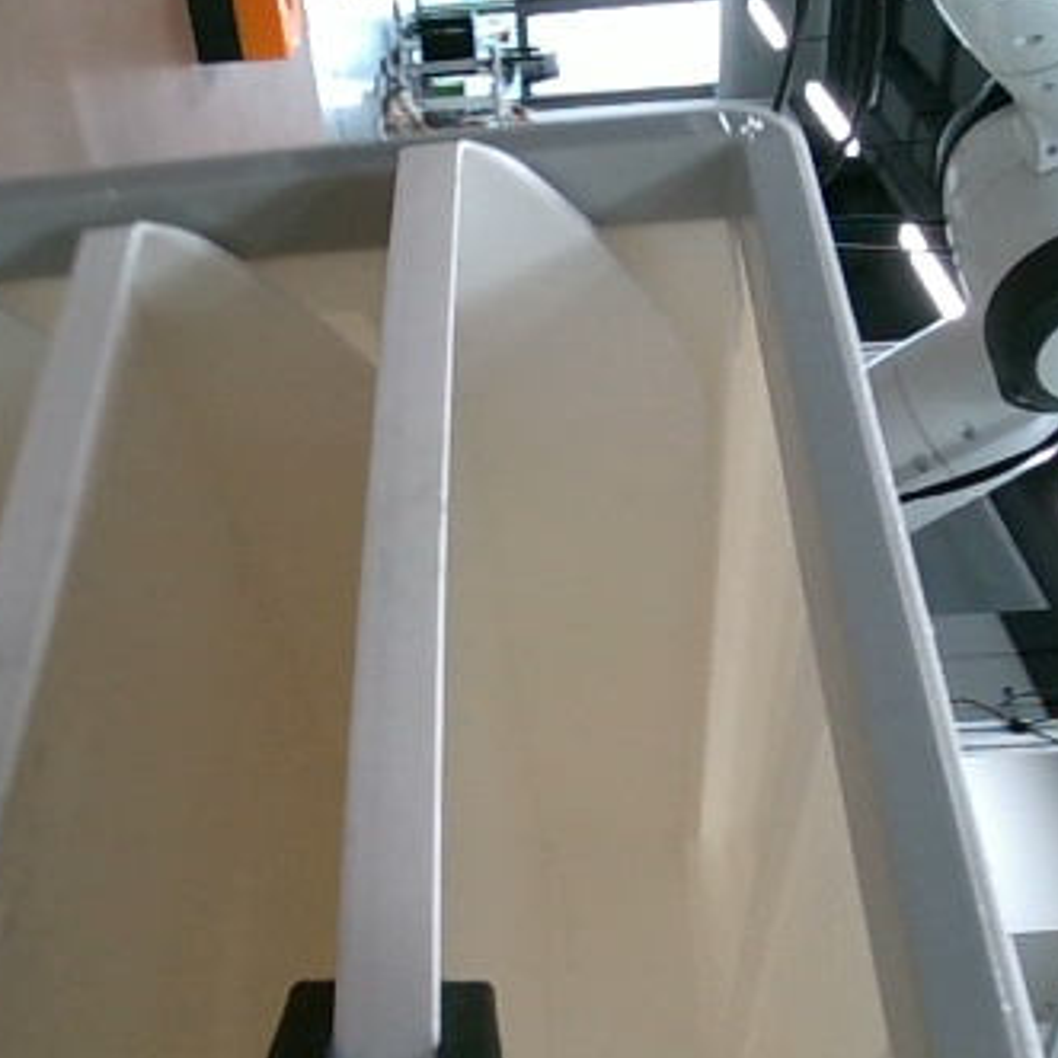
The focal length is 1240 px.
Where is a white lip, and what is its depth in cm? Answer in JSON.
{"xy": [401, 602], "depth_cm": 17.2}
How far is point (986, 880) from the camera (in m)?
0.152
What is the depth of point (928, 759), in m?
0.161
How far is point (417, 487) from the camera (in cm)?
18.4
